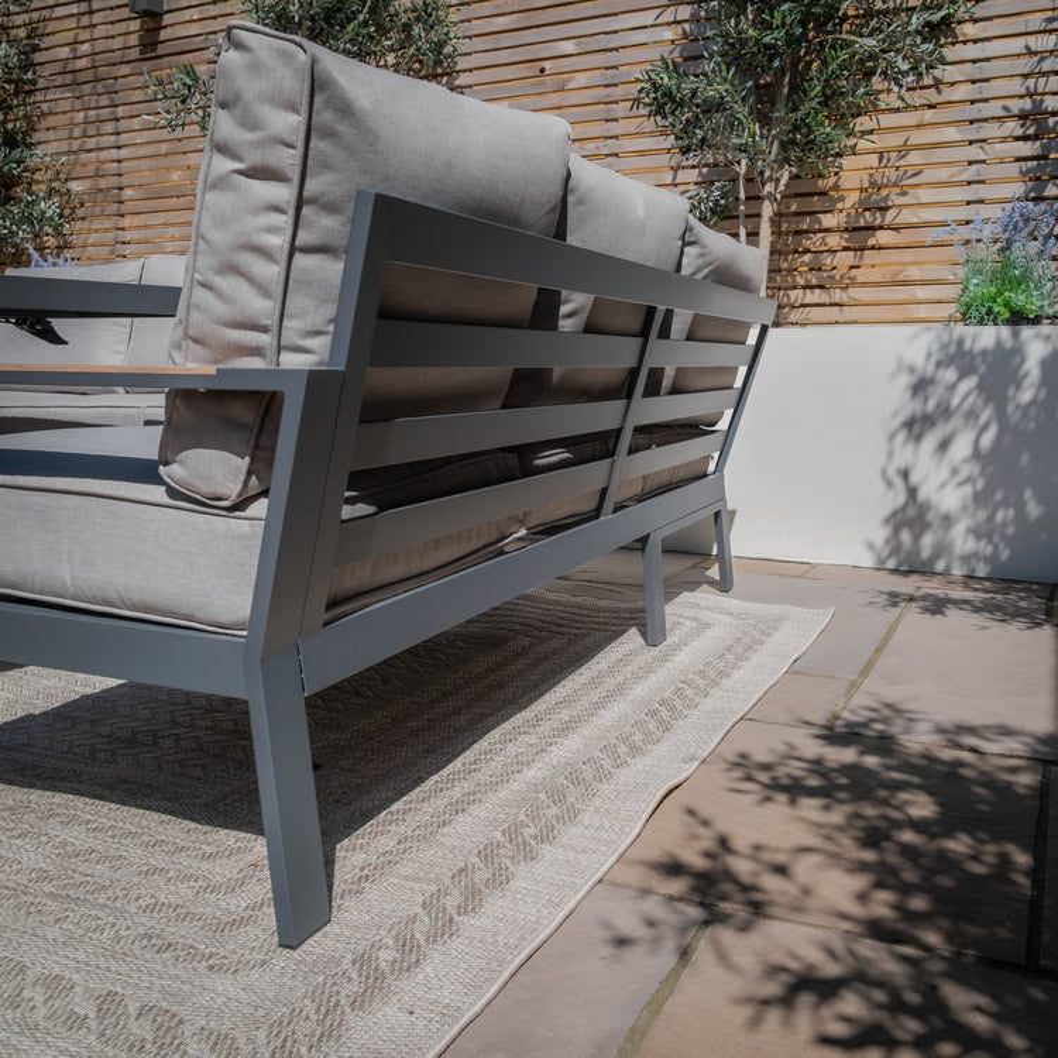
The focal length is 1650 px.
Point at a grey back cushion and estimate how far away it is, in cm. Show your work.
Position in the image: (303, 234)
Edge pixels: (164, 476), (439, 86)
Span in the image = sqrt((439 - 164)**2 + (476 - 86)**2) = 477 px
True span ~ 53.3 cm
Depth = focal length * true span / span in the image = 1650 * 53.3 / 477 = 184.4 cm
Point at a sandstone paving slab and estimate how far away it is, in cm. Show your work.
Position in the image: (852, 840)
Edge pixels: (649, 823), (1030, 856)
Span in the image = sqrt((1030 - 649)**2 + (856 - 823)**2) = 382 px
True span ~ 48.7 cm
Depth = focal length * true span / span in the image = 1650 * 48.7 / 382 = 210.4 cm
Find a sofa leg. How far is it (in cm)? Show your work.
Position in the image: (287, 797)
Edge pixels: (272, 659), (303, 938)
Span in the image = sqrt((303 - 272)**2 + (938 - 659)**2) = 281 px
True span ~ 31.1 cm
Depth = focal length * true span / span in the image = 1650 * 31.1 / 281 = 182.6 cm
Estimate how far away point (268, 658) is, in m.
1.807
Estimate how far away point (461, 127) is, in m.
1.934
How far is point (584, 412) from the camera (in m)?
2.437
